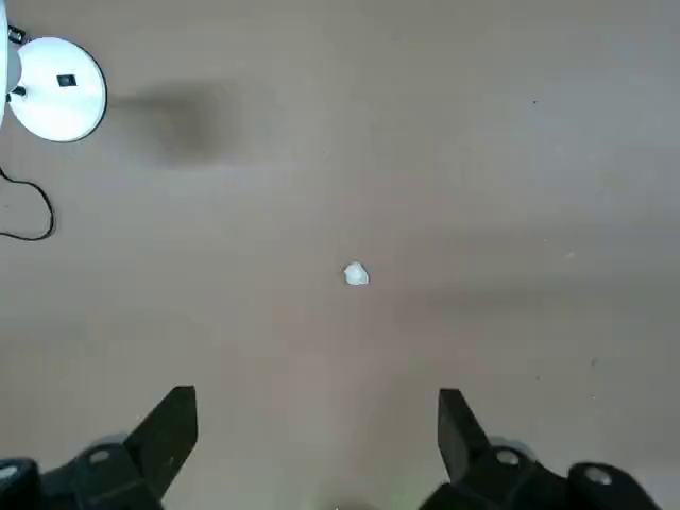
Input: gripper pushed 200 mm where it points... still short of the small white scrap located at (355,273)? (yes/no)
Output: yes
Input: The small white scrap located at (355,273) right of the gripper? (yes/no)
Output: yes
